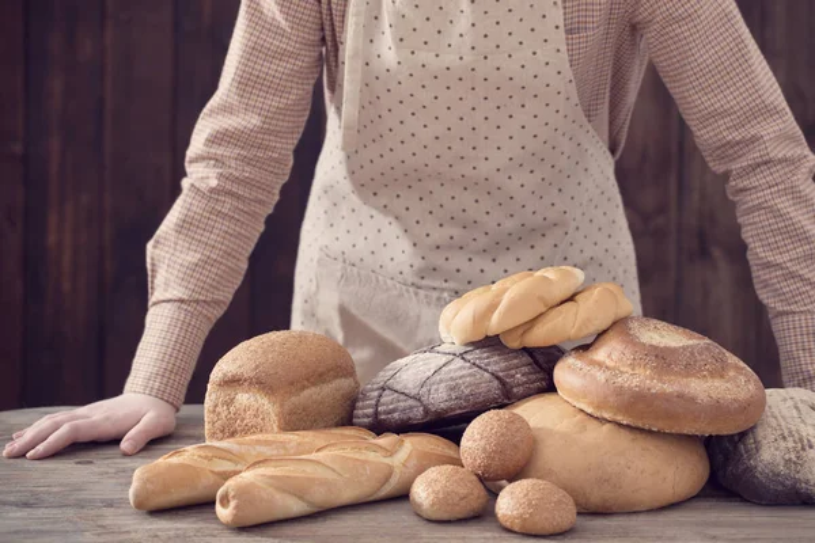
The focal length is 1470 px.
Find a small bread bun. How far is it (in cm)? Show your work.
Pixel: (535, 508)
Opposite edges: (496, 502), (576, 513)
Size in pixels = √((576 - 496)² + (513 - 502)²) = 81 px
Physical size ≈ 8.1 cm
Distance from the camera = focal length · physical size / size in pixels = 1470 · 8.1 / 81 = 147.0 cm
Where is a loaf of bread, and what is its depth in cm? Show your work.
Pixel: (330, 477)
Opposite edges: (216, 507), (455, 447)
Size in pixels = √((455 - 216)² + (507 - 447)²) = 246 px
Physical size ≈ 25.8 cm
Distance from the camera = focal length · physical size / size in pixels = 1470 · 25.8 / 246 = 154.2 cm
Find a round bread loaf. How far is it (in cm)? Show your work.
Pixel: (660, 379)
Opposite edges: (560, 363), (764, 398)
Size in pixels = √((764 - 560)² + (398 - 363)²) = 207 px
Physical size ≈ 22.0 cm
Distance from the camera = focal length · physical size / size in pixels = 1470 · 22.0 / 207 = 156.2 cm
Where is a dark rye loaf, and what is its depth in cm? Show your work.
Pixel: (451, 386)
Opposite edges: (356, 407), (563, 353)
Size in pixels = √((563 - 356)² + (407 - 353)²) = 214 px
Physical size ≈ 24.4 cm
Distance from the camera = focal length · physical size / size in pixels = 1470 · 24.4 / 214 = 167.6 cm
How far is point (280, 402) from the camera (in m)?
1.732
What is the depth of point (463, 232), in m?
2.212
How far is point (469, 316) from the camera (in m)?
1.690
